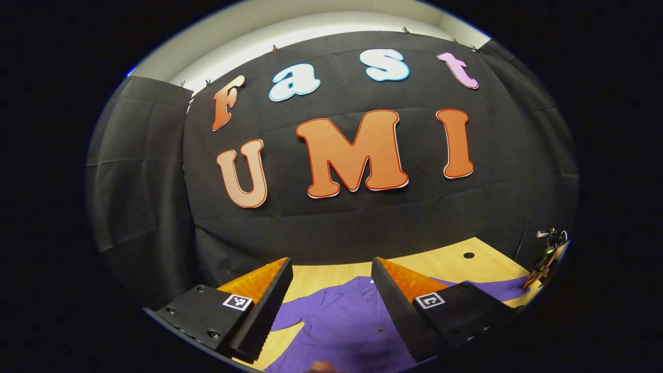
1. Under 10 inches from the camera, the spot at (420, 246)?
No
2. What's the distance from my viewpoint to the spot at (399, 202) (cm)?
Roughly 64.3 centimeters
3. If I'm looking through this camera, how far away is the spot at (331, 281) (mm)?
Roughly 638 millimeters
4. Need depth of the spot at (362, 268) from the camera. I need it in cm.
Roughly 71.0 centimeters
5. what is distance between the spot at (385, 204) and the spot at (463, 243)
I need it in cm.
Roughly 57.2 centimeters
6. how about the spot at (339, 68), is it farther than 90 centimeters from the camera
No
